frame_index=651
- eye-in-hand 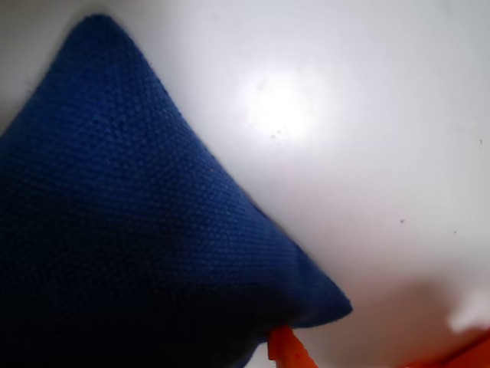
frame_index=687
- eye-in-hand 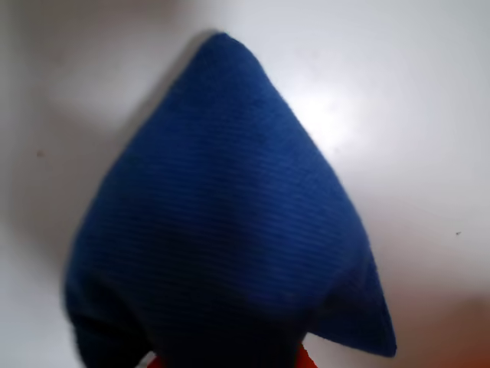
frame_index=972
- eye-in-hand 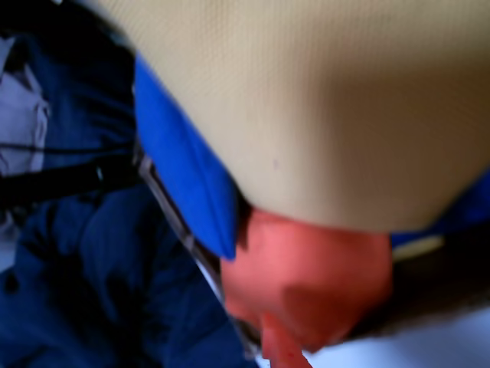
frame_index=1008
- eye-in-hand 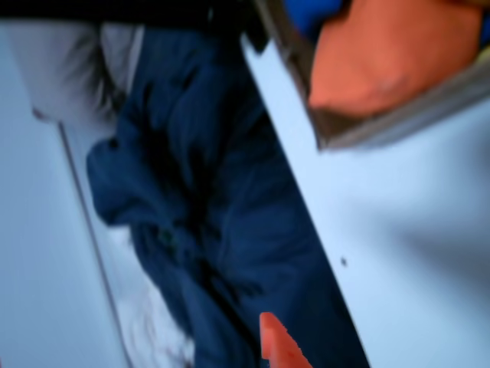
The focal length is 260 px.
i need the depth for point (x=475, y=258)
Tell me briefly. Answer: It's about 20.2cm away.
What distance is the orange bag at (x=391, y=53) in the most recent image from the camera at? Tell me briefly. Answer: Its depth is about 11.4cm.
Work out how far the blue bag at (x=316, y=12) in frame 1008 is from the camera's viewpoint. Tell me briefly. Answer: About 13.7cm.
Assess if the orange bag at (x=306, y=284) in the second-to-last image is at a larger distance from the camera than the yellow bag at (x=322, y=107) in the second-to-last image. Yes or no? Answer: Yes
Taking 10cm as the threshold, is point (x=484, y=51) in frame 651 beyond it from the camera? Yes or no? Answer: No
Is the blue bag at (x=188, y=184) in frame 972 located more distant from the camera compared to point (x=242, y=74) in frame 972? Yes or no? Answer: Yes
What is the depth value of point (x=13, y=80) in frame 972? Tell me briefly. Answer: I'd say 61.6cm.
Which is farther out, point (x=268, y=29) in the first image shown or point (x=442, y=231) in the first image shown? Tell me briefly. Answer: It would be point (x=442, y=231) in the first image shown.
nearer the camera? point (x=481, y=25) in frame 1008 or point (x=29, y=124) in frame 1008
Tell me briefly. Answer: It looks like point (x=481, y=25) in frame 1008 is nearer.
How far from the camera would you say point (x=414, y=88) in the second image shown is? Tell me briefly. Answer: Its depth is about 8.8cm.
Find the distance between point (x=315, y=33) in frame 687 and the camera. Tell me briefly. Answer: 7.6cm or so.
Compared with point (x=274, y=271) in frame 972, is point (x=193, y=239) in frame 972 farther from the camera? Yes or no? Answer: Yes
